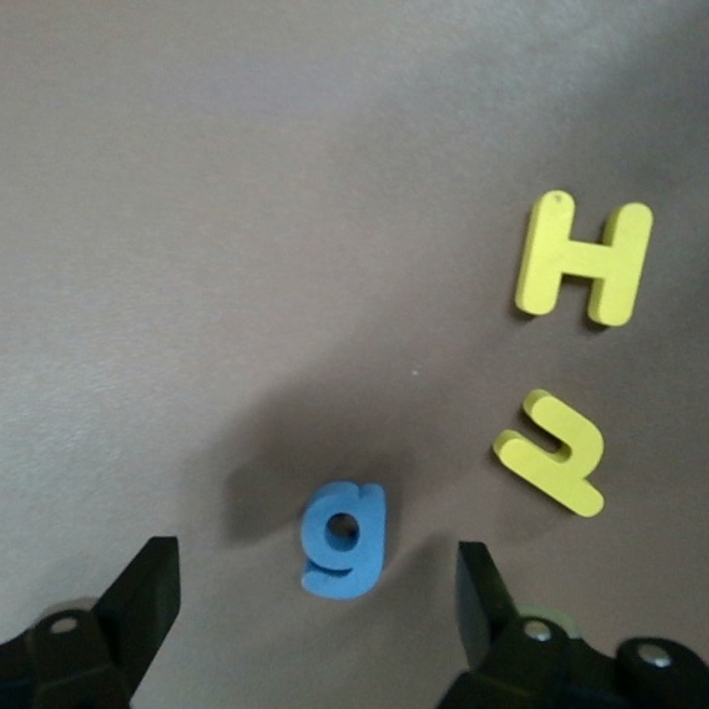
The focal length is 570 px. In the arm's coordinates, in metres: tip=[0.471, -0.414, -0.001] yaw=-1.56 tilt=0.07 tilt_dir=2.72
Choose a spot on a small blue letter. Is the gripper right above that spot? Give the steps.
Small blue letter: pixel (343, 567)
Where the gripper would land: (317, 577)
Gap right in the picture ≈ 0.008 m
Gap up in the picture ≈ 0.004 m
Picture right, in the arm's axes = (cos(yaw), sin(yaw)) = (cos(-1.56), sin(-1.56)) = (0.011, -1.000)
Picture up, in the arm's axes = (-sin(yaw), cos(yaw)) = (1.000, 0.011)
Move = gap right × picture right + gap up × picture up = 0.008 × (0.011, -1.000) + 0.004 × (1.000, 0.011) = (0.004, -0.008) m
New position = tip + move = (0.471, -0.414) + (0.004, -0.008) = (0.475, -0.422) m
Length of the move = √(0.004² + (-0.008)²) = 0.009 m
Lined up (within 0.02 m)? 0.009 < 0.02, so yes
